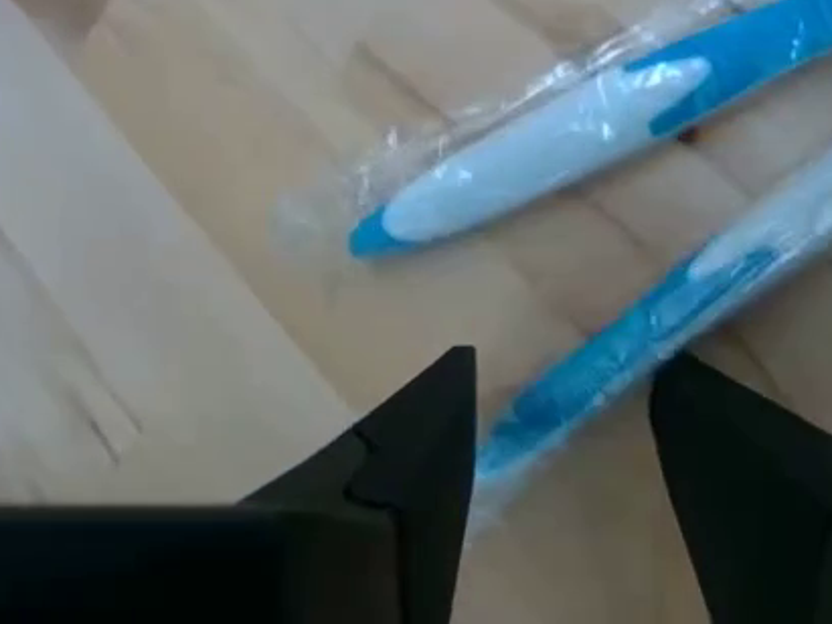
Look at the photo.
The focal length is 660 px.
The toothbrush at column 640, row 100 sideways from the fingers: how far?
1.1 cm to the right.
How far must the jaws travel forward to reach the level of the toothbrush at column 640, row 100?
Something like 0.9 cm.
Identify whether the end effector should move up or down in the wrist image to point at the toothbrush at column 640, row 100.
Go up to aim at the toothbrush at column 640, row 100.
